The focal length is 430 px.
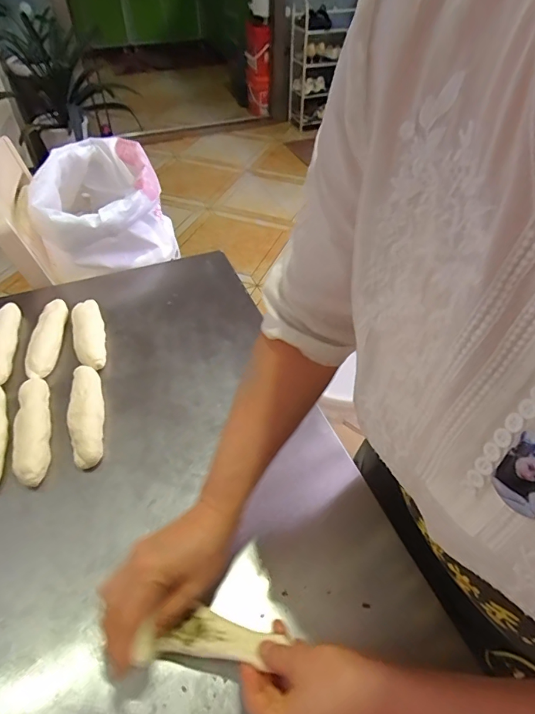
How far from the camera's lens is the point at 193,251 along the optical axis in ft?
6.949

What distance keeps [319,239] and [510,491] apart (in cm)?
21.5

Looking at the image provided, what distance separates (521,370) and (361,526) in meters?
0.428

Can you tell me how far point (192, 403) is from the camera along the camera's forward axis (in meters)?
0.587

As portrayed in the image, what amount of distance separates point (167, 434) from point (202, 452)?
54 millimetres

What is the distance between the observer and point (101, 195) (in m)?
1.004

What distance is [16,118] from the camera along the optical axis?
2158 millimetres

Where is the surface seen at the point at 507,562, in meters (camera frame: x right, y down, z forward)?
(0.131, 0.112, 0.233)

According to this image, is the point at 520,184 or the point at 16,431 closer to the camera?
the point at 520,184

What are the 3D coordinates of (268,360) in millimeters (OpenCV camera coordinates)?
(1, 3, 411)

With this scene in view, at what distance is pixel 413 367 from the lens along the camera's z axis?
26.1 cm

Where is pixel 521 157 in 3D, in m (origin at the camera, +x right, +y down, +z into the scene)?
(0.105, -0.082, 0.178)

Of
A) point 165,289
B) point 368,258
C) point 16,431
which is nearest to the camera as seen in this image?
point 368,258

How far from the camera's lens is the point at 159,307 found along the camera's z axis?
722mm

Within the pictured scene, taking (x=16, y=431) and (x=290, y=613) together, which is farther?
(x=16, y=431)

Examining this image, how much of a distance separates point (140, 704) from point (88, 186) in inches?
37.81

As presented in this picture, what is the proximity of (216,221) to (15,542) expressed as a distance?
2.059 metres

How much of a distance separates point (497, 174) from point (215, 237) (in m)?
2.124

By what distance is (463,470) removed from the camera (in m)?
0.243

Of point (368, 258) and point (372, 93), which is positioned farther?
point (368, 258)

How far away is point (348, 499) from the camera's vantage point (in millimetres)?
613

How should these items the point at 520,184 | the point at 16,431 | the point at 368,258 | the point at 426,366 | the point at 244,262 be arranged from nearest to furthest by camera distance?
the point at 520,184 < the point at 426,366 < the point at 368,258 < the point at 16,431 < the point at 244,262

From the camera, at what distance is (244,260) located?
2099mm
